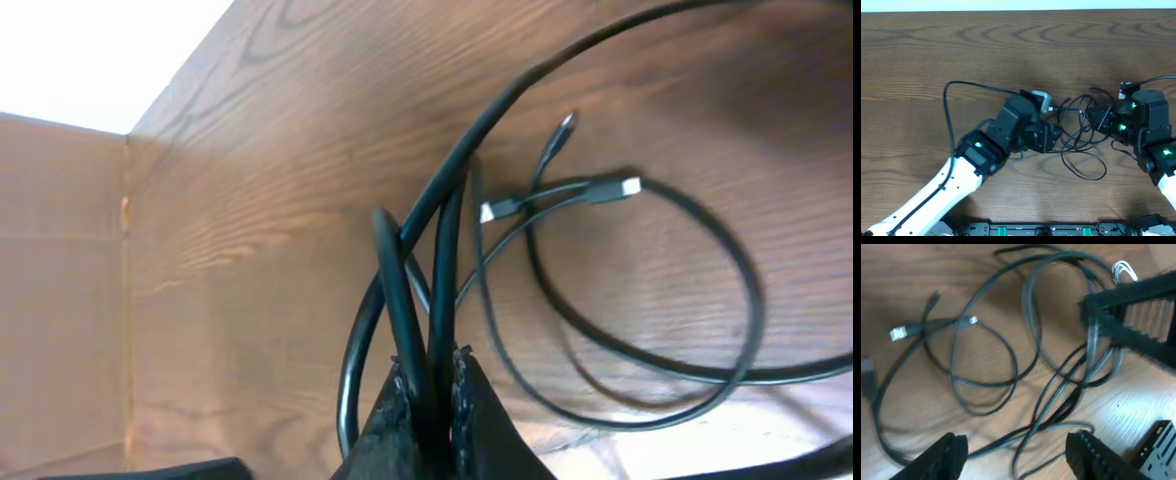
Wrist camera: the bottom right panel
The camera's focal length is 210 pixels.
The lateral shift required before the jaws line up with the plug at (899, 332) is 14 cm left.
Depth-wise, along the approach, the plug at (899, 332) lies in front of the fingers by 17 cm.
